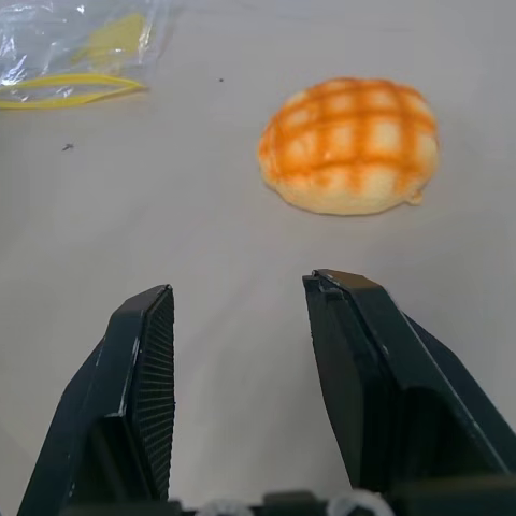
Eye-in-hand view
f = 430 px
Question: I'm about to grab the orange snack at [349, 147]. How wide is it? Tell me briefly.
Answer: 0.085 m, roughly.

